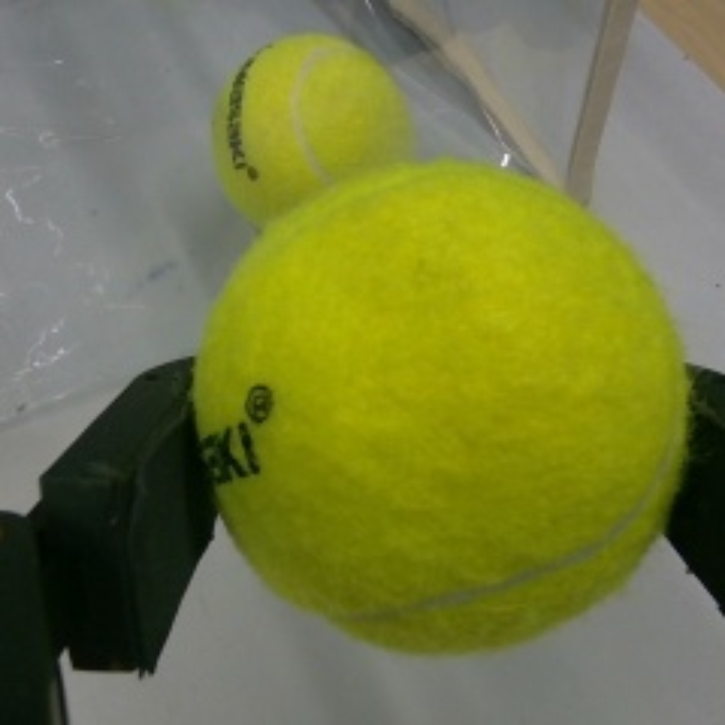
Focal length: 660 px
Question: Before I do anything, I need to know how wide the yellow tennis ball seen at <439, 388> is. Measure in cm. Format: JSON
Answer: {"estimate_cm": 5.6}

